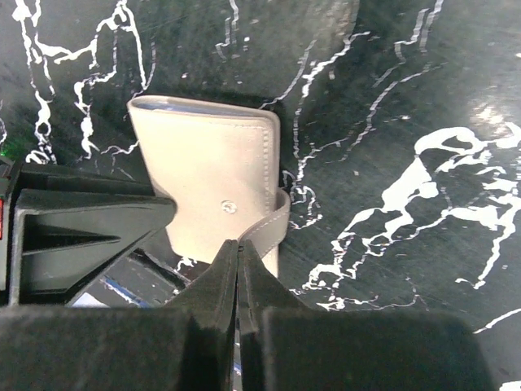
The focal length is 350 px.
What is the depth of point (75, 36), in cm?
17.7
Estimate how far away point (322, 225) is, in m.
0.190
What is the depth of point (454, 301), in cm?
18.7
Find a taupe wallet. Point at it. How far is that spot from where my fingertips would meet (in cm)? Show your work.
Where the fingertips would meet: at (237, 244), depth ~ 14.9 cm
Taupe wallet: at (209, 142), depth ~ 16.6 cm
Forward = object depth - fingertip depth = 16.6 - 14.9 = 1.7 cm
Right of the fingertips ~ -1.4 cm
Down from the fingertips ~ -4.5 cm
Straight-line distance = sqrt(forward**2 + right**2 + down**2) = sqrt(1.7**2 + (-1.4)**2 + (-4.5)**2) = 5.0 cm
